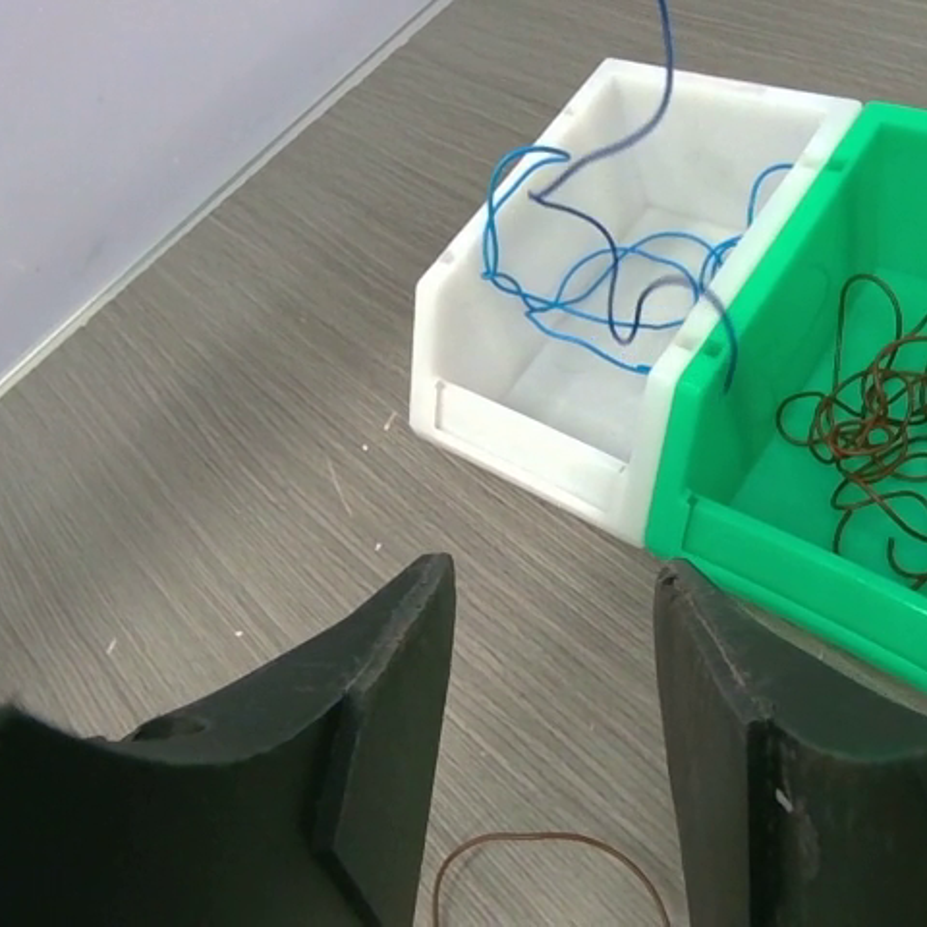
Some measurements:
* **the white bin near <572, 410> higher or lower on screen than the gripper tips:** higher
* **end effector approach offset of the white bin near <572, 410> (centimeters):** 18
